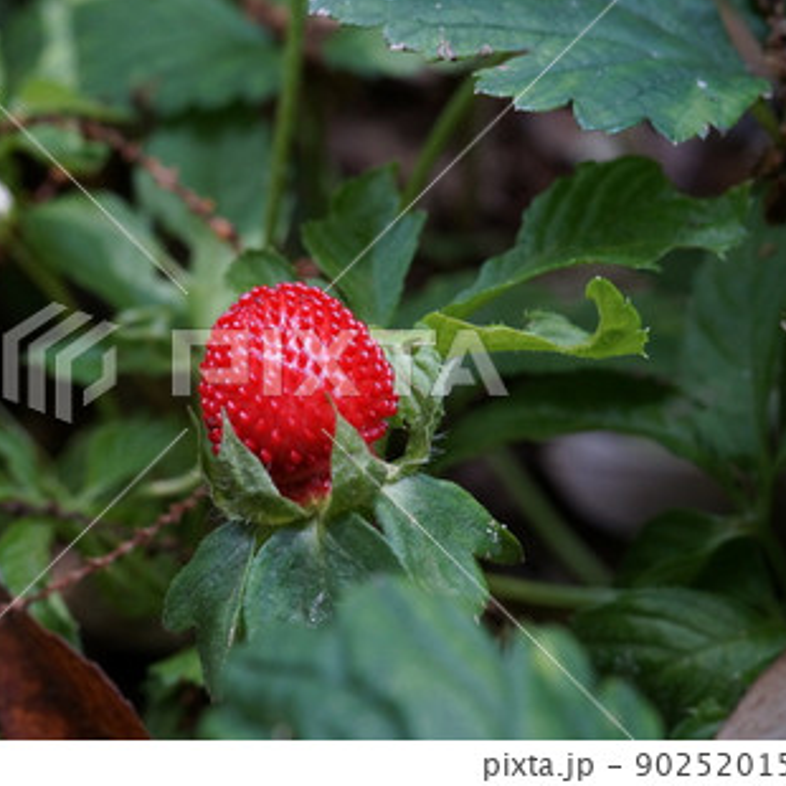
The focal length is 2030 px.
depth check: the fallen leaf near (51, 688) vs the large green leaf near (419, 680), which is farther the fallen leaf
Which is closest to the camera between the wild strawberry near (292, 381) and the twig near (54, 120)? the wild strawberry
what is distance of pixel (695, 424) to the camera 15.7 cm
